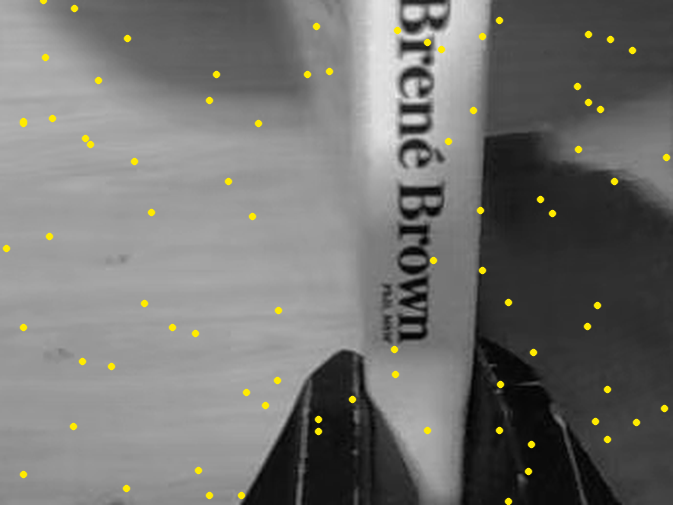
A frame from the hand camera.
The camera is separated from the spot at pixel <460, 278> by 0.084 m.
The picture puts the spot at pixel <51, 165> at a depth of 0.649 m.
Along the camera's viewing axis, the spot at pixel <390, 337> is 0.086 m out.
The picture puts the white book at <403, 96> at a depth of 0.076 m.
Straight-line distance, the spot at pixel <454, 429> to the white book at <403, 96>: 0.040 m.
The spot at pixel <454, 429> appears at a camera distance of 0.092 m.
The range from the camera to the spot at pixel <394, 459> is 0.093 m.
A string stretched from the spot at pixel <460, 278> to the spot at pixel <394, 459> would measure 0.024 m.
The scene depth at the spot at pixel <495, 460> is 0.084 m.
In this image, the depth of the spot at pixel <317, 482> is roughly 0.075 m.
